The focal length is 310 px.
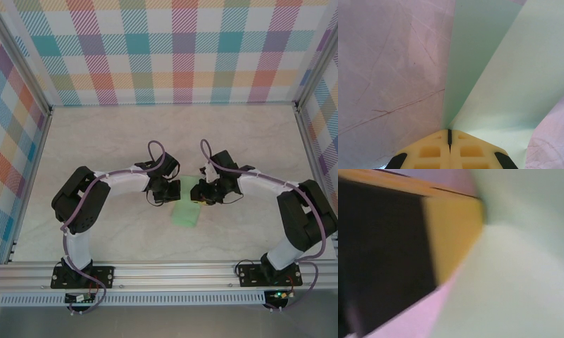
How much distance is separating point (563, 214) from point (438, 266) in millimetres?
50

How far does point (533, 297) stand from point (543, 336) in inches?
0.78

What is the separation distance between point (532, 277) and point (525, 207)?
0.102 ft

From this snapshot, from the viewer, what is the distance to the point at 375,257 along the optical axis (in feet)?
0.356

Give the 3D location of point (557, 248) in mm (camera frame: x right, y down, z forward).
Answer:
(42, -2, 118)

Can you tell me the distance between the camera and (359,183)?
0.327 feet

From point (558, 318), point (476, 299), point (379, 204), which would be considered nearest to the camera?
point (379, 204)

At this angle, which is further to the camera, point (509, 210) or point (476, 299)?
point (476, 299)

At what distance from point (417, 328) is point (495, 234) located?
0.117 metres

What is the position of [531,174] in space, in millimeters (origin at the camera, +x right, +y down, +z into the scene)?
(31, -30, 117)

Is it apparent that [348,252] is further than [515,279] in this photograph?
No

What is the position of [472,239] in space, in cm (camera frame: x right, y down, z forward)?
(0.9, -0.6, 13.4)

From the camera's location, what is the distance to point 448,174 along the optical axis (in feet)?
0.503

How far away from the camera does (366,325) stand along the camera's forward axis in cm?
11.7

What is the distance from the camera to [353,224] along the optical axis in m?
0.102

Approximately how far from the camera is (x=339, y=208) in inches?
3.91

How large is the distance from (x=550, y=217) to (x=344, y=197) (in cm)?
7.2

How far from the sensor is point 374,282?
0.111 m

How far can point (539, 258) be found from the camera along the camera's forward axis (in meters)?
0.126

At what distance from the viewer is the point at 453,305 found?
0.609ft

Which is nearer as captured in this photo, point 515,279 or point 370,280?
point 370,280

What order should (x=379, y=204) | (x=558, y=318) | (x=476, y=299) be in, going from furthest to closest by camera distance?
(x=476, y=299)
(x=558, y=318)
(x=379, y=204)
